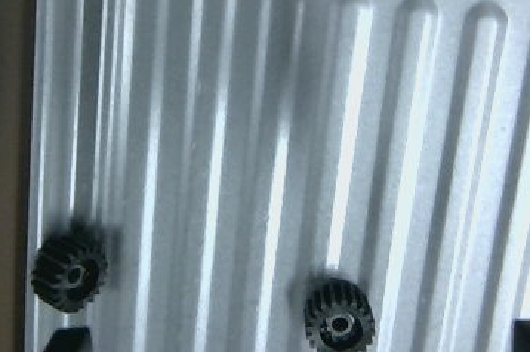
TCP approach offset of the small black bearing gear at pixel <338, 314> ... 5.5 cm.
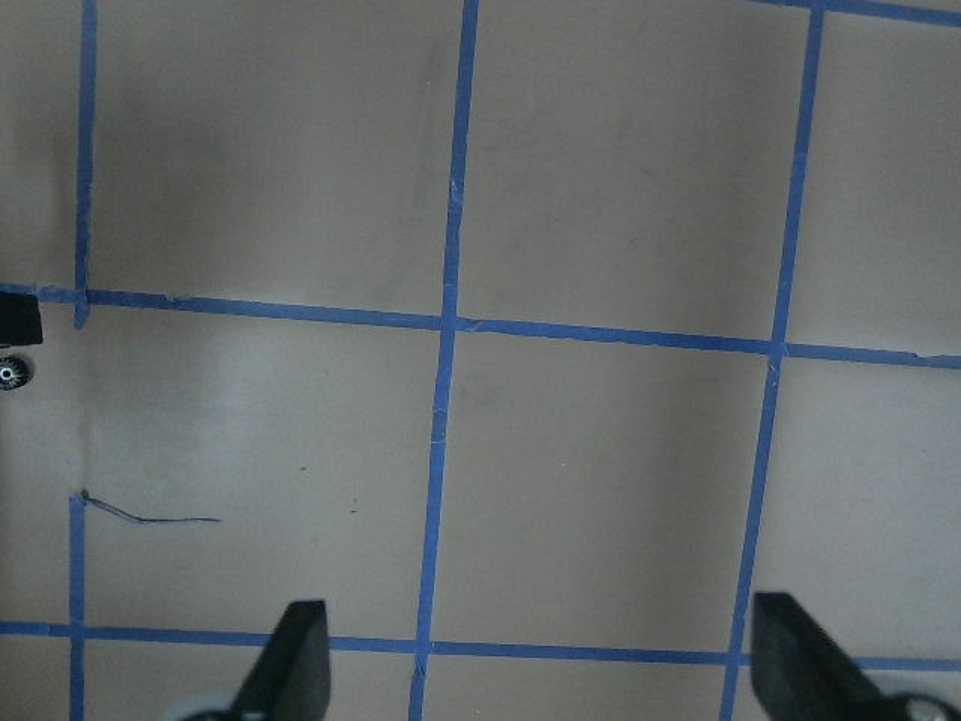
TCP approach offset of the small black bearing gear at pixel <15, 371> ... 30.5 cm.
